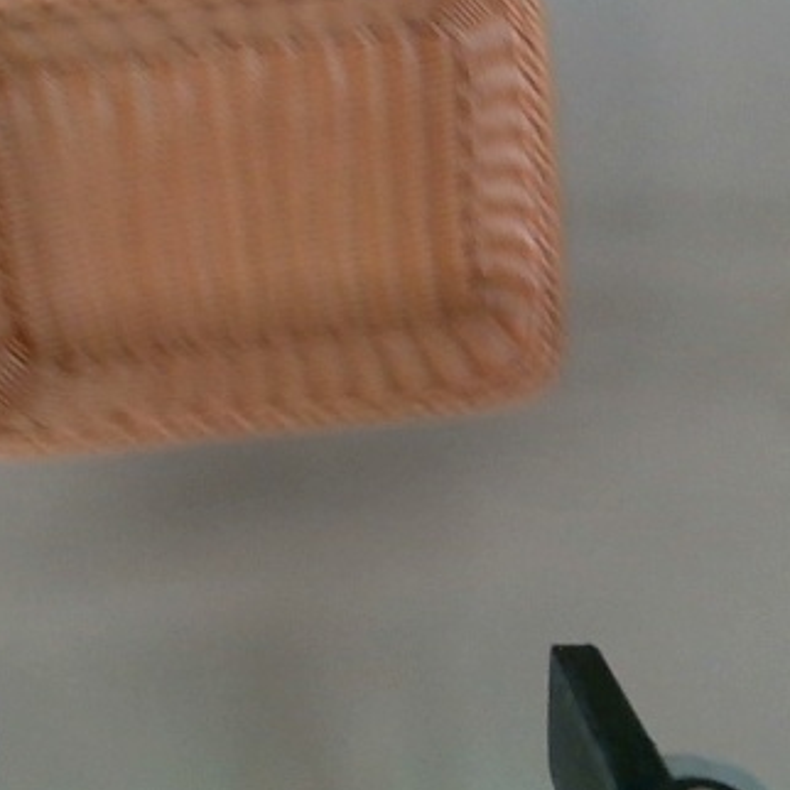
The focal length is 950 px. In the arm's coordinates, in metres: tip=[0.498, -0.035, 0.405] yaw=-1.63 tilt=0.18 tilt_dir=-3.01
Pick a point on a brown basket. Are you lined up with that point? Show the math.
Brown basket: at (234, 199)
Going straight down, the gripper lands at: (287, 231)
Gap right in the picture ≈ -0.030 m
Gap up in the picture ≈ 0.019 m
Picture right, in the arm's axes = (cos(yaw), sin(yaw)) = (cos(-1.63), sin(-1.63)) = (-0.059, -0.998)
Picture up, in the arm's axes = (-sin(yaw), cos(yaw)) = (0.998, -0.059)
Move = gap right · picture right + gap up · picture up = -0.030 · (-0.059, -0.998) + 0.019 · (0.998, -0.059) = (0.021, 0.029) m
Goal = tip + move = (0.498, -0.035) + (0.021, 0.029) = (0.519, -0.006) m
Distance to move = √(0.021² + 0.029²) = 0.036 m
Lined up (within 0.02 m)? 0.036 ≥ 0.02, so no
